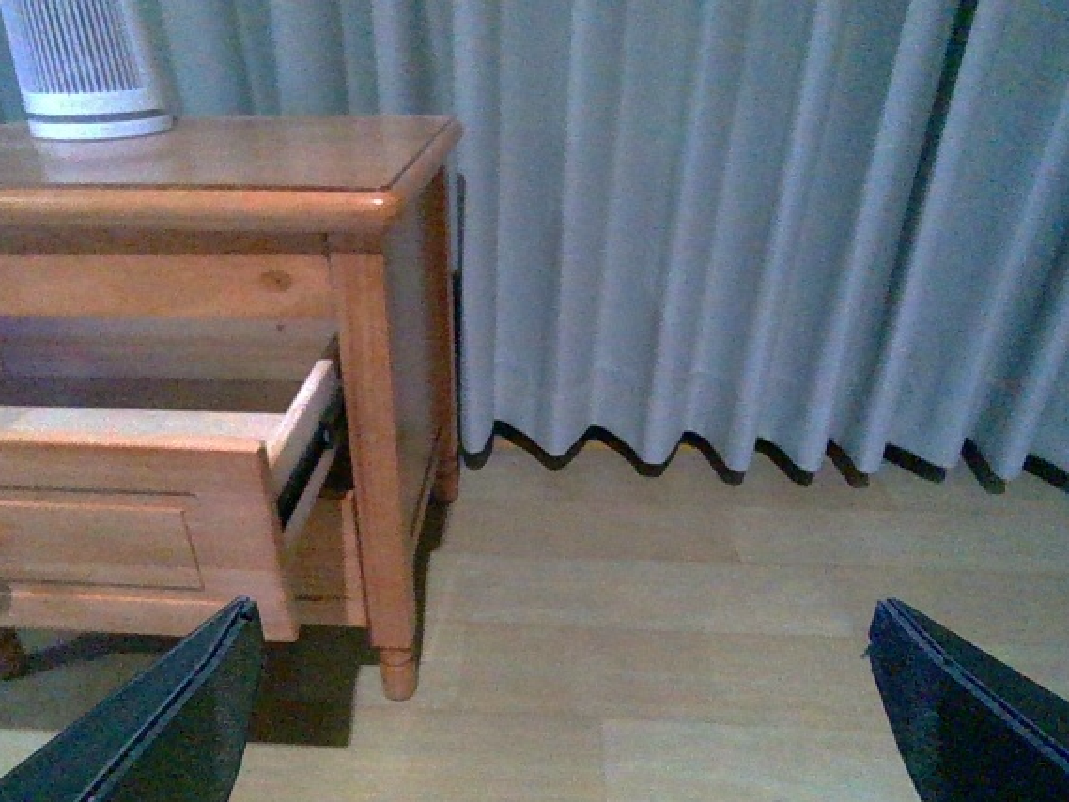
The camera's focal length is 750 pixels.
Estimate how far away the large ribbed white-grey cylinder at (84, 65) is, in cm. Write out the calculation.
True span ≈ 11.7 cm
Edges: (17, 82), (152, 50)
Span in pixels = √((152 - 17)² + (82 - 50)²) = 139 px
Depth = focal length · true span / span in pixels = 750 · 11.7 / 139 = 63.1 cm
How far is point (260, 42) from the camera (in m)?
0.881
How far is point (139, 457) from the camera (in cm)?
40.1
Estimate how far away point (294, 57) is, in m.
0.862
